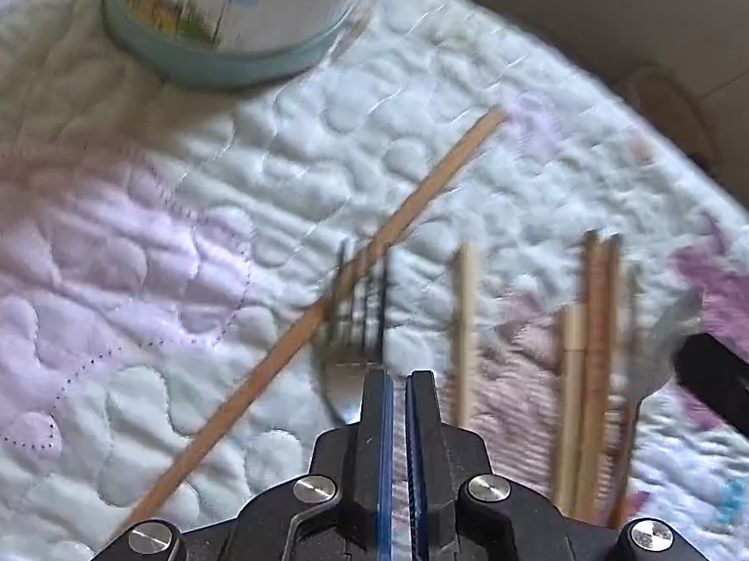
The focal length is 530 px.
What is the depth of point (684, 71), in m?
0.786
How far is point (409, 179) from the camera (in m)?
0.209
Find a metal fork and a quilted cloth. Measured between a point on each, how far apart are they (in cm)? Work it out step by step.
Metal fork: pixel (350, 346), depth: about 18.2 cm
Quilted cloth: pixel (76, 246), depth: about 15.0 cm
Offset in the image plane: about 9.5 cm
Depth offset = 18.2 - 15.0 = 3.2 cm
Distance = sqrt(offset in the image plane^2 + depth offset^2) = sqrt(9.5^2 + 3.2^2) = 10.0 cm
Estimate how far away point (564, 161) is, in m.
0.249
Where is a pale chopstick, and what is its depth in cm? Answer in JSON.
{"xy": [474, 138], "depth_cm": 22.8}
